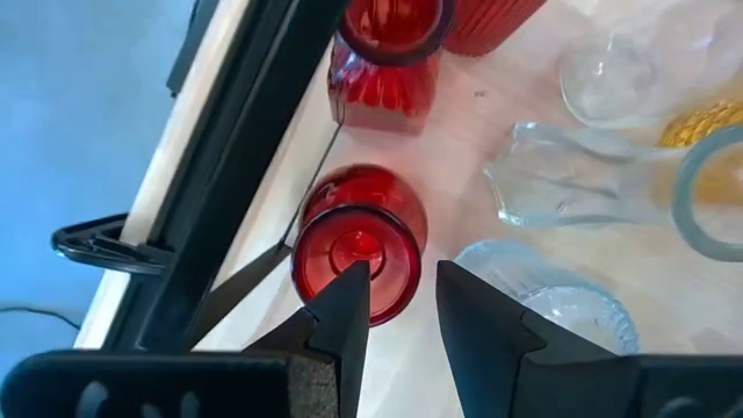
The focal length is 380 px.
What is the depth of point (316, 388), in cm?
4.2
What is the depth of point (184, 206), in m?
0.255
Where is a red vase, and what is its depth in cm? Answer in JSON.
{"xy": [365, 224], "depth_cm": 12.2}
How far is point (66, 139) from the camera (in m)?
1.105
